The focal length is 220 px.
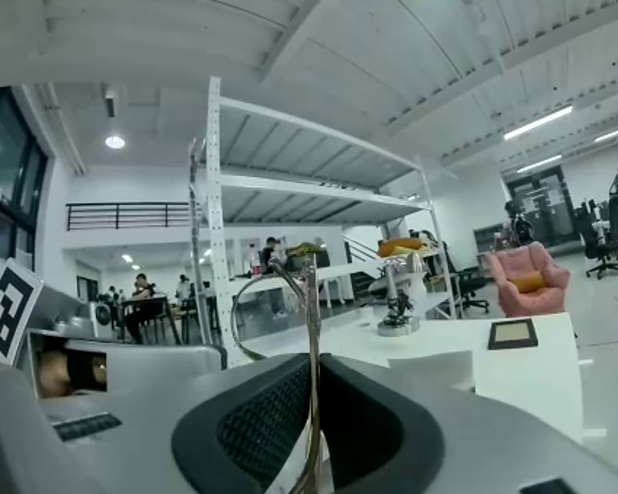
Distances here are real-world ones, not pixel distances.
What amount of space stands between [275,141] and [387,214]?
1176mm

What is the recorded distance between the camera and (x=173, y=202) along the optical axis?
18.359 ft

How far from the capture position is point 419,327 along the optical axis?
66.0 centimetres

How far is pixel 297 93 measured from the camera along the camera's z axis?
81.35 inches

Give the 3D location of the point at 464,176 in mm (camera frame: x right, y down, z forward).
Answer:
(3593, -1630, 4249)

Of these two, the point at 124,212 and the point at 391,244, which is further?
the point at 124,212

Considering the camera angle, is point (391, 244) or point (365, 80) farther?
point (365, 80)

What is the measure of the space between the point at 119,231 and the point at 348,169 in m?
6.28

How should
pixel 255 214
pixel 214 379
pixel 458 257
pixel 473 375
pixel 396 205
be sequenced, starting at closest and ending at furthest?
pixel 214 379, pixel 473 375, pixel 255 214, pixel 396 205, pixel 458 257

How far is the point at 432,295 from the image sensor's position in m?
1.83

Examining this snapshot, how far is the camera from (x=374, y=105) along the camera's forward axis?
2.38 m

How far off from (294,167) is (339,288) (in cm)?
301.8

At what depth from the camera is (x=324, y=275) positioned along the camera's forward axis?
3.273 feet

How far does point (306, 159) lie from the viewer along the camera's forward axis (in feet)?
5.12

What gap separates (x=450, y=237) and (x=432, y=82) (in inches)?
145.59

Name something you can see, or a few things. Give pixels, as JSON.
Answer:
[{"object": "glasses", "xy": [311, 305]}]

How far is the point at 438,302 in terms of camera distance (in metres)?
1.59

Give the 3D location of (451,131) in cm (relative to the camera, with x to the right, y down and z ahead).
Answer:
(239.8, -195.8, 301.3)
